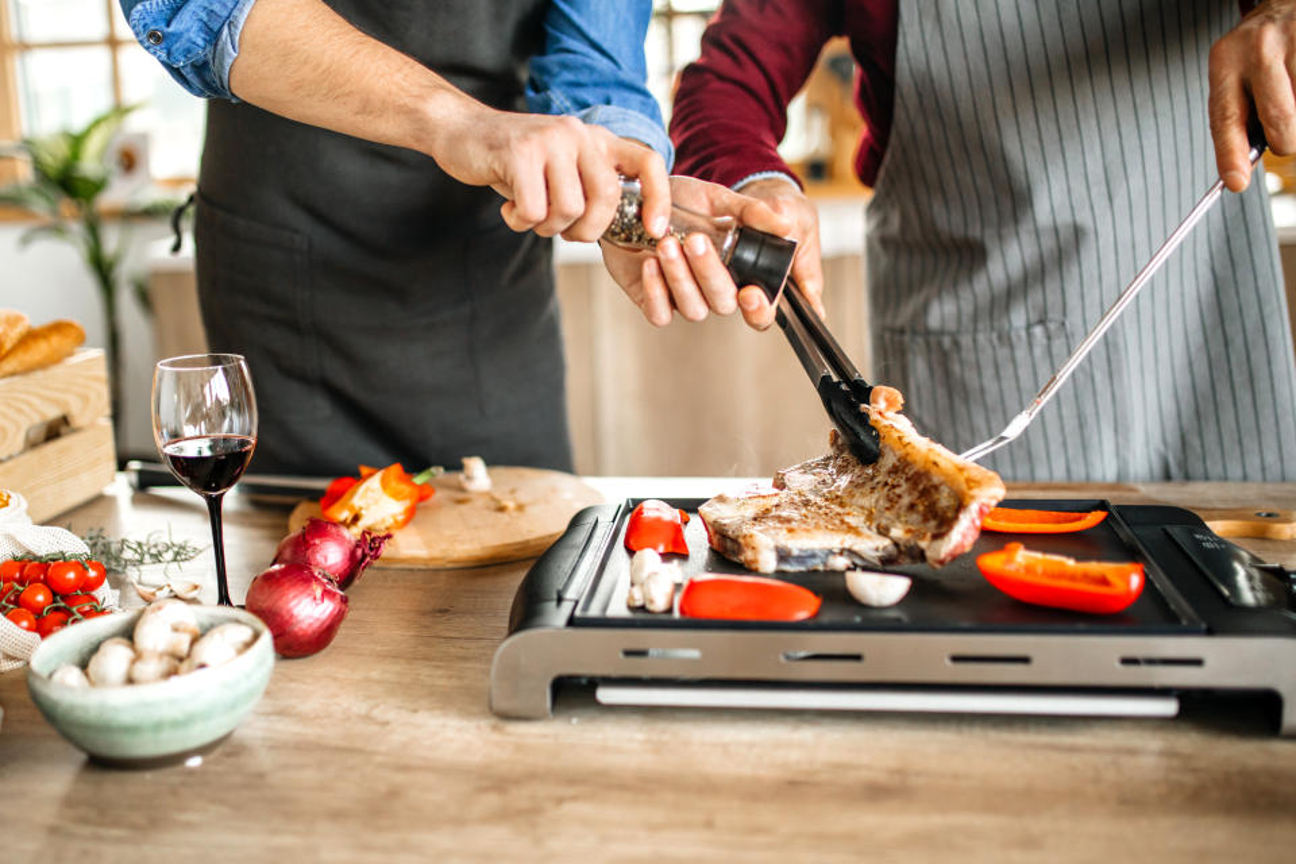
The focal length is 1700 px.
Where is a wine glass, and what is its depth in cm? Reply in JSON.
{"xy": [207, 429], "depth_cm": 123.5}
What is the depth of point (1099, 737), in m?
1.06
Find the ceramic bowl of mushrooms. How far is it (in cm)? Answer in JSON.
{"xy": [151, 682], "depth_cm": 102.1}
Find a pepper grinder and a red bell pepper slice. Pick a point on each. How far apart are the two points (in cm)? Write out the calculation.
Pepper grinder: at (721, 234), depth ≈ 138.6 cm
Red bell pepper slice: at (1063, 579), depth ≈ 109.1 cm
Offset in the image plane ≈ 32.9 cm
Depth offset = 138.6 - 109.1 = 29.5 cm
Total distance = sqrt(offset in the image plane^2 + depth offset^2) = sqrt(32.9^2 + 29.5^2) = 44.2 cm
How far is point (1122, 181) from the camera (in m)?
1.63
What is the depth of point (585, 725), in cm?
109.0
